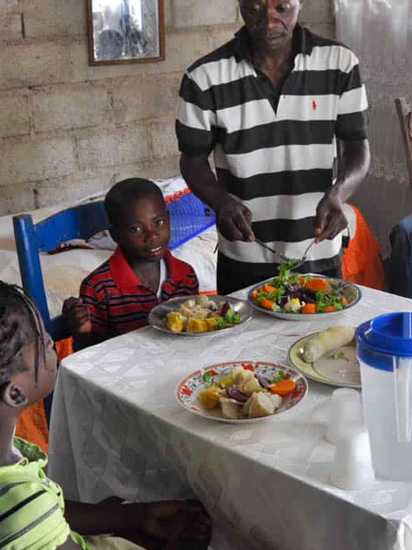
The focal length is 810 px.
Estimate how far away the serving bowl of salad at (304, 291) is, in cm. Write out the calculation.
Opposite edges: (256, 284), (348, 308)
True size ≈ 22.9 cm
Size in the image = √((348 − 256)² + (308 − 284)²) = 95 px
Distance = focal length × true size / size in the image = 810 × 22.9 / 95 = 195.3 cm
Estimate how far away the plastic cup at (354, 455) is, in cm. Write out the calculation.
Opposite edges: (354, 427), (354, 490)
True size ≈ 9.3 cm
Size in the image = 490 − 427 = 63 px
Distance = focal length × true size / size in the image = 810 × 9.3 / 63 = 119.6 cm
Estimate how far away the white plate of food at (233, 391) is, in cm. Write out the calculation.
Opposite edges: (176, 397), (308, 384)
True size ≈ 24.1 cm
Size in the image = √((308 − 176)² + (397 − 384)²) = 133 px
Distance = focal length × true size / size in the image = 810 × 24.1 / 133 = 146.8 cm
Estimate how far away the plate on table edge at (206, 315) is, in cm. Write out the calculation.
Opposite edges: (149, 315), (251, 315)
True size ≈ 23.9 cm
Size in the image = 251 − 149 = 102 px
Distance = focal length × true size / size in the image = 810 × 23.9 / 102 = 189.8 cm
